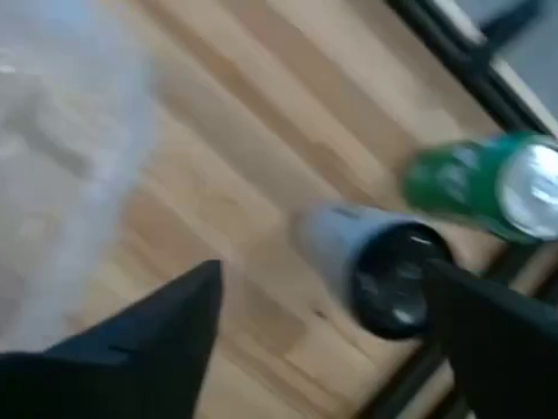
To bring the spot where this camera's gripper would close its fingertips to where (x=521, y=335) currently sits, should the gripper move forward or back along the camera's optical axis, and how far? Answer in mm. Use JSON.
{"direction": "back", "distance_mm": 43}

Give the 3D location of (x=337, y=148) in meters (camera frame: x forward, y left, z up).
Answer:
(0.317, -0.050, 0.051)

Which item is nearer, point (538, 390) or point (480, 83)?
point (538, 390)

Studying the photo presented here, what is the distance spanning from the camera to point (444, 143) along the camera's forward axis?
0.326 metres

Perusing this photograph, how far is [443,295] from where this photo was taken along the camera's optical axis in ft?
0.303

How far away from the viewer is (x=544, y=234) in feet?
0.680

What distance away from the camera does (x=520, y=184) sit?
20.3 cm

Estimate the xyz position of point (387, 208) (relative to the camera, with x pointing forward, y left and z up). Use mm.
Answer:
(326, -95, 1)

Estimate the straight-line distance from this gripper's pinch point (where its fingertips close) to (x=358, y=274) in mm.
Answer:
69

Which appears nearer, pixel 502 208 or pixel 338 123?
pixel 502 208

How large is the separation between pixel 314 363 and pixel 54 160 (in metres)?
0.271

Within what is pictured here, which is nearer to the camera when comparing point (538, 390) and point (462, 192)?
point (538, 390)

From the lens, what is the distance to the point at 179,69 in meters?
0.298

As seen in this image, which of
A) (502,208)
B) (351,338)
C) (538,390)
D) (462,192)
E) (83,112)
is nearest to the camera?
(538,390)

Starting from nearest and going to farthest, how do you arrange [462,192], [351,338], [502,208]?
[502,208] < [462,192] < [351,338]

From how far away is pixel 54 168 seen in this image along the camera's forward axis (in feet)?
0.963

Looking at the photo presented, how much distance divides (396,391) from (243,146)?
253mm

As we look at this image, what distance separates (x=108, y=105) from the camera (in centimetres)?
29.4

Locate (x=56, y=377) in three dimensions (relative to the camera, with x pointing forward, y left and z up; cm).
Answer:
(4.2, 2.5, -1.9)

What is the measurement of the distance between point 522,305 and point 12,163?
1.101 feet

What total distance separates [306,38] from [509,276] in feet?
0.896

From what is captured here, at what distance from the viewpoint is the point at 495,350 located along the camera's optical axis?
7.3 centimetres

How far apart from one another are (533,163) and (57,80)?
0.328 m

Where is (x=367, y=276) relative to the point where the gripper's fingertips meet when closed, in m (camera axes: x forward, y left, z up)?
(0.065, -0.027, -0.012)

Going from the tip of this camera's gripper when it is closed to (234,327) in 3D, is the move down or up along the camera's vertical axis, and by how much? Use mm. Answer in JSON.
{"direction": "down", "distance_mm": 81}

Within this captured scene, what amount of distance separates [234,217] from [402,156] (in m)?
0.154

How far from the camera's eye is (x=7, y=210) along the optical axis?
29.2cm
